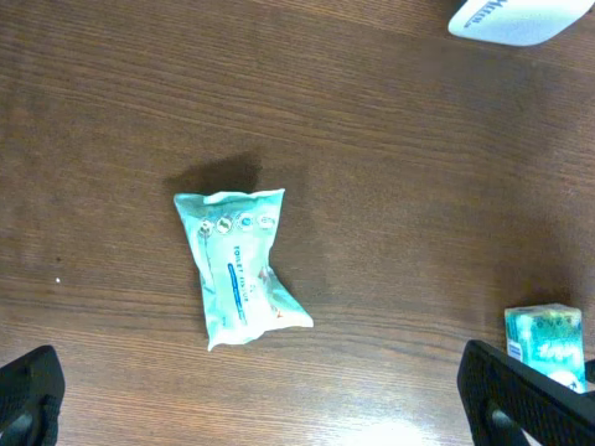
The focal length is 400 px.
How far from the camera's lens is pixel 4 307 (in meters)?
0.289

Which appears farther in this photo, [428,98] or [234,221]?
[428,98]

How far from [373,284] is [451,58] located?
0.204m

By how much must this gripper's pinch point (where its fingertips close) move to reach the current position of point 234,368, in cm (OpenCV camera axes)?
(-4.3, 8.6, 23.2)

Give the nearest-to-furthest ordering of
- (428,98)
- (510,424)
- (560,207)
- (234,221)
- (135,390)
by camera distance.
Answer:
(510,424)
(234,221)
(135,390)
(428,98)
(560,207)

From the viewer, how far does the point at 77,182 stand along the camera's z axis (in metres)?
0.297

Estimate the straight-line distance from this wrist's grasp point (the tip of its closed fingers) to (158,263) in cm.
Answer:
23.9

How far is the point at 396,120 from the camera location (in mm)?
346

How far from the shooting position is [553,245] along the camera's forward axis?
1.247ft

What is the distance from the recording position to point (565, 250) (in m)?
0.383

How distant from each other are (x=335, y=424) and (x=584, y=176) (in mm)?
314

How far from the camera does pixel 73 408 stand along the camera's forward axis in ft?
0.991

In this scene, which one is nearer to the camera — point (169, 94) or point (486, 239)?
point (169, 94)

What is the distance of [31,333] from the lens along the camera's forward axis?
294 mm

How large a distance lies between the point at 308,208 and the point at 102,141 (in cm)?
17.1

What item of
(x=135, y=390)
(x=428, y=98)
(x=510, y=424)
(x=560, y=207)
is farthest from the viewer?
(x=560, y=207)

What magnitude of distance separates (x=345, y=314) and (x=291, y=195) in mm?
110

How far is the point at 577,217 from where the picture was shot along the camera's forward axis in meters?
0.384

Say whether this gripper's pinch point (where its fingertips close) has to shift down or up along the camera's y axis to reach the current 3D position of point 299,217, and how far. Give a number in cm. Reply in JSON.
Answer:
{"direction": "up", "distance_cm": 3.9}

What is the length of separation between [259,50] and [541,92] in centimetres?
25.1

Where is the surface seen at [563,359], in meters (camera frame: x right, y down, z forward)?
(0.215, 0.111, 0.343)

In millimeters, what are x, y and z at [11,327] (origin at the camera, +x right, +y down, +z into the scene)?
(-221, 81, 291)

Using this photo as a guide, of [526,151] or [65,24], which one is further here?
[526,151]

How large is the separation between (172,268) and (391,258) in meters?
0.182

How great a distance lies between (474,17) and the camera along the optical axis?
0.322 meters

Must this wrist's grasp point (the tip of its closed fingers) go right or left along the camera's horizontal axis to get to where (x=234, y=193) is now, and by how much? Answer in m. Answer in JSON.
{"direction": "left", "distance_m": 0.038}

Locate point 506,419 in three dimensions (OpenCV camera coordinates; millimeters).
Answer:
(43, 41, 86)
